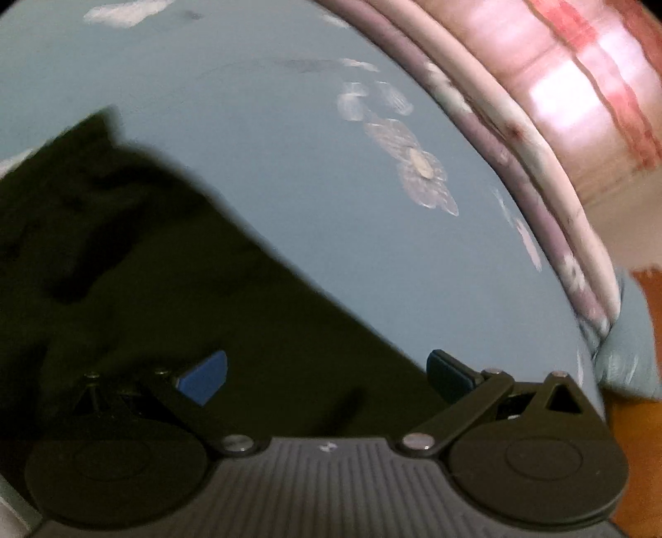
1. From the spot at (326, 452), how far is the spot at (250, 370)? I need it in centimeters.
9.3 cm
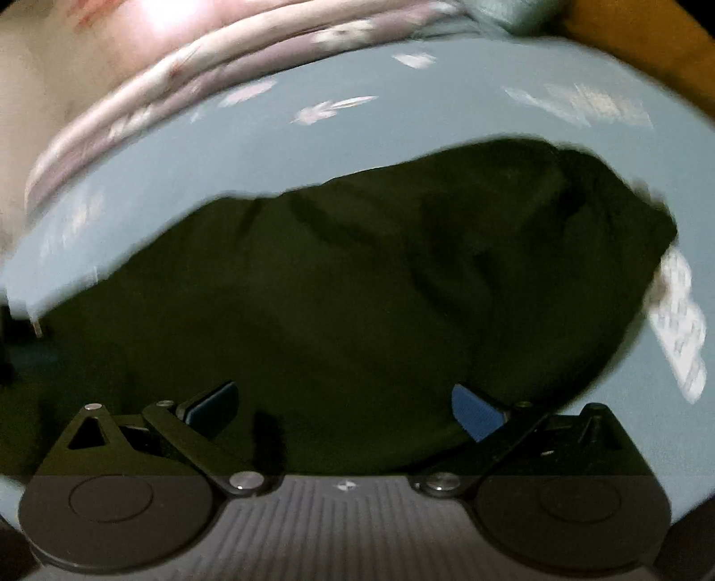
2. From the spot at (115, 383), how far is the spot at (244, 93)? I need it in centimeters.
75.0 cm
